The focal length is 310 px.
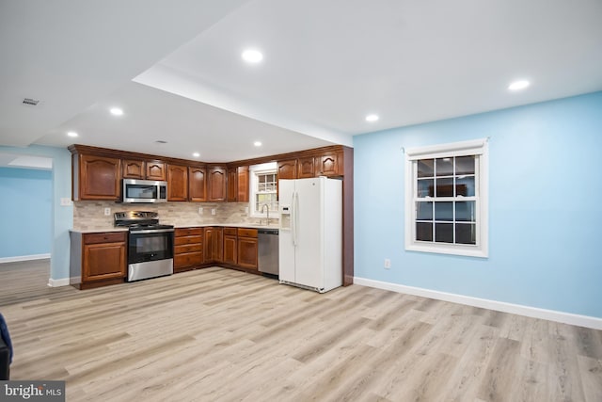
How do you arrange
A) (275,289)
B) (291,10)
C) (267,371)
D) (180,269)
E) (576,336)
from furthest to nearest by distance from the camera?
(180,269), (275,289), (576,336), (267,371), (291,10)

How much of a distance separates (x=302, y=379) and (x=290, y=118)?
278 centimetres

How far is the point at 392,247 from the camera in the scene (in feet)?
14.5

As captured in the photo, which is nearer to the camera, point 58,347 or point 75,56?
point 75,56

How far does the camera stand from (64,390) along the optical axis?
2.01 m

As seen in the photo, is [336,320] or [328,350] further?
[336,320]

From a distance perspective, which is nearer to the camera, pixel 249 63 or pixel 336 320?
pixel 249 63

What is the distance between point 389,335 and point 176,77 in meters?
3.01

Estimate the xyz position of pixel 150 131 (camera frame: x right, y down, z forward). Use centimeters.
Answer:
(-188, -87, 387)

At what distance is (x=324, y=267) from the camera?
439cm

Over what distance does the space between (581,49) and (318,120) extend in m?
2.51

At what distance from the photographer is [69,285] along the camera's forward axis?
15.5 feet

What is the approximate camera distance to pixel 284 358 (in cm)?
251

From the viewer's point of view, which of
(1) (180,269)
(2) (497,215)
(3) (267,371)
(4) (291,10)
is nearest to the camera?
(4) (291,10)

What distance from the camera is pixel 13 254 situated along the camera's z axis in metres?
6.86

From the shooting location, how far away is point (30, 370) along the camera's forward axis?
2.30 m

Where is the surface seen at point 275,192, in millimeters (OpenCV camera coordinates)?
(-504, -165, 6027)

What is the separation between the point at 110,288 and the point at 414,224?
14.8 ft

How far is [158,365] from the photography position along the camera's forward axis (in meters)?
2.38

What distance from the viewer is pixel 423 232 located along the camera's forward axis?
4.28 m

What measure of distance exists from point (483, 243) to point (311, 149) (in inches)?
109

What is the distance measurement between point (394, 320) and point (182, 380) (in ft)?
7.05

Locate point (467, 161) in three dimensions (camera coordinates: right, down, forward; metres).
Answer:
(2.10, -0.50, 3.89)
